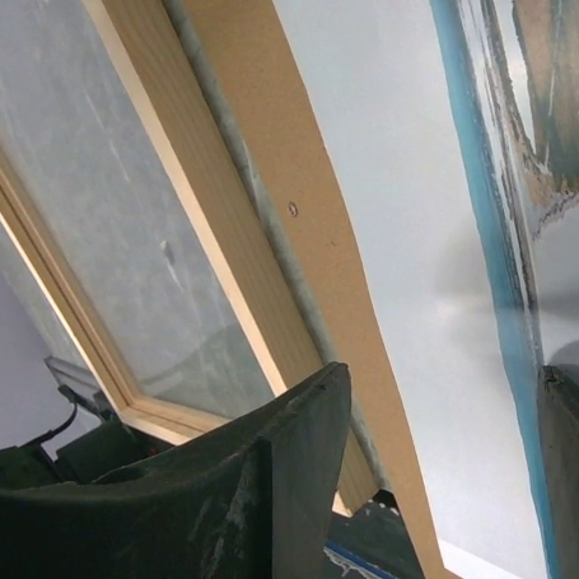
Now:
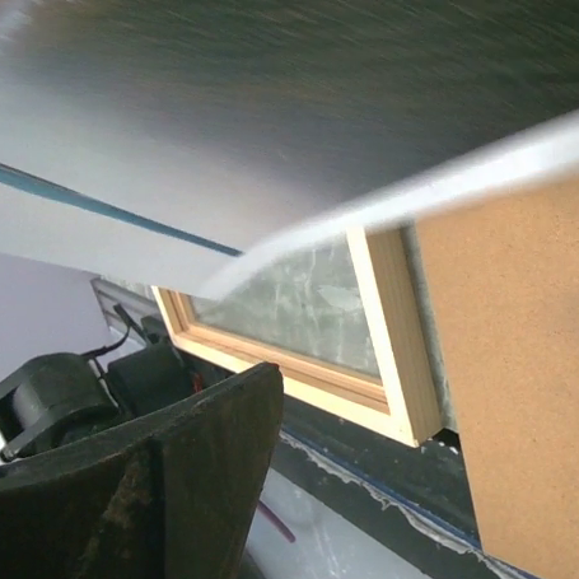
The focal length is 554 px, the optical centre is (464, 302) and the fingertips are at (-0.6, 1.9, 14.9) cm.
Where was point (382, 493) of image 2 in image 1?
[341, 557]
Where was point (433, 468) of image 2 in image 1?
[381, 530]
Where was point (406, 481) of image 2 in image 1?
[361, 543]
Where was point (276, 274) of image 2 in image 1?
[197, 343]
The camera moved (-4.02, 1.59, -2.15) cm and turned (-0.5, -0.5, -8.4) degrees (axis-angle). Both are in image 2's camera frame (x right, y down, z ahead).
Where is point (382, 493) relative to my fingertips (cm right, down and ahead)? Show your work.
In image 1: (341, 557)
Lens distortion: small
Without the rotation = (341, 557) rotated by (0.5, 0.5, 8.4) degrees = (311, 530)
Shift in x = 311 - 382 = -71 px
Pixels from centre = 311 - 464 = -153 px
Depth = (focal length * move right - pixels from centre * move ahead) / shift = (554 * (-4.02) - (-153) * (-2.15)) / (-71) = (-2227.08 - 328.95) / (-71) = -2556.03 / (-71) = 36.0 cm
Right of the camera = (x - centre x) * depth / focal length = (382 - 464) * 36.0 / 554 = -5.3 cm
Down from the camera = (y - centre y) * depth / focal length = (493 - 302) * 36.0 / 554 = 12.4 cm
From the fingertips = (right, down, depth) - fingertips = (-5.3, 12.4, 36.0) - (-0.6, 1.9, 14.9) = (-4.7, 10.5, 21.1) cm
Would closing now pinch that exact spot? no
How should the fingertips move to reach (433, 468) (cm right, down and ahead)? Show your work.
In image 1: (381, 530)
Lens distortion: small
Without the rotation = (381, 530) rotated by (0.5, 0.5, 8.4) degrees = (354, 510)
Shift in x = 354 - 433 = -79 px
Pixels from centre = 354 - 464 = -110 px
Depth = (focal length * move right - pixels from centre * move ahead) / shift = (554 * (-4.02) - (-110) * (-2.15)) / (-79) = (-2227.08 - 236.5) / (-79) = -2463.58 / (-79) = 31.2 cm
Right of the camera = (x - centre x) * depth / focal length = (433 - 464) * 31.2 / 554 = -1.7 cm
Down from the camera = (y - centre y) * depth / focal length = (468 - 302) * 31.2 / 554 = 9.3 cm
From the fingertips = (right, down, depth) - fingertips = (-1.7, 9.3, 31.2) - (-0.6, 1.9, 14.9) = (-1.1, 7.4, 16.3) cm
Would closing now pinch that exact spot? no
